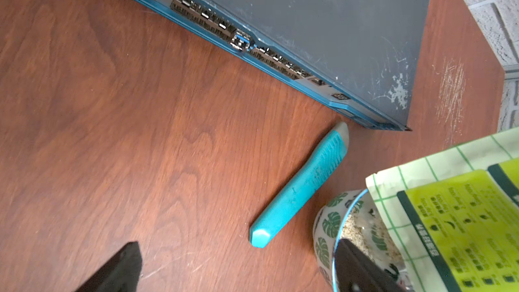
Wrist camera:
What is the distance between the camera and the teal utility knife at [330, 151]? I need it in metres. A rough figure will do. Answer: 0.23 m
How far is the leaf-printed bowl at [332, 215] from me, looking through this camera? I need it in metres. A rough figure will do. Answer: 0.21 m
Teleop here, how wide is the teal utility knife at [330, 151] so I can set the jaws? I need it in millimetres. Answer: 28 mm
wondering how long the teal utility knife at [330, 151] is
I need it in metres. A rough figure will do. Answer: 0.15 m
